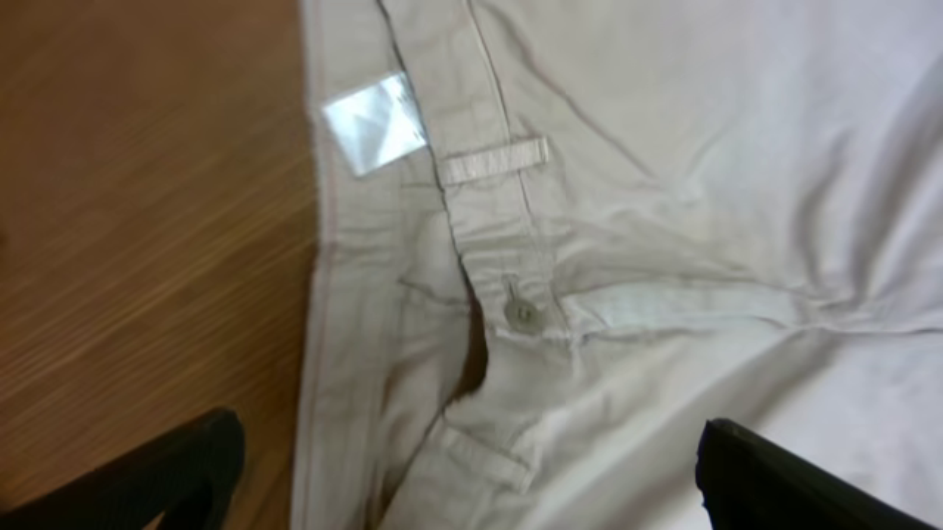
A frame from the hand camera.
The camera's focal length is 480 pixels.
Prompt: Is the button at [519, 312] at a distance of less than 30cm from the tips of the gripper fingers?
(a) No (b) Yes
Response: (b) Yes

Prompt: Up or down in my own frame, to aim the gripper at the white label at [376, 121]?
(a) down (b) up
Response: (b) up

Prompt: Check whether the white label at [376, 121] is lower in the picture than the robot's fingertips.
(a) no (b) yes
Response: (a) no

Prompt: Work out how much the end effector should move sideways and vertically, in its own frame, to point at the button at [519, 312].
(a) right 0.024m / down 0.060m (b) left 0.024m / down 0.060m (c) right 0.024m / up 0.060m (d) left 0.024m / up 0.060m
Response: (a) right 0.024m / down 0.060m

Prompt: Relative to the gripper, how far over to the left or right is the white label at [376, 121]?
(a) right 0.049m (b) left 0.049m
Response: (b) left 0.049m

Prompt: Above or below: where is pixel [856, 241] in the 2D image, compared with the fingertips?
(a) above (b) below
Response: (a) above

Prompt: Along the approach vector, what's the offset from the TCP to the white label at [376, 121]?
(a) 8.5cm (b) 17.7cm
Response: (b) 17.7cm

